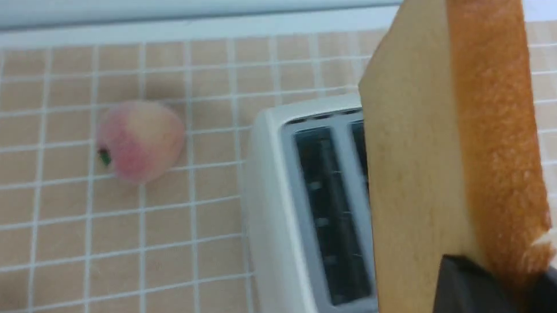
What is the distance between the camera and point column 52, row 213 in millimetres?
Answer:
Maybe 467 mm.
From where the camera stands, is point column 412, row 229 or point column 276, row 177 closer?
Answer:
Point column 412, row 229 is closer to the camera.
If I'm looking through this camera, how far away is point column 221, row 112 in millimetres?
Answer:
Estimated at 530 mm.
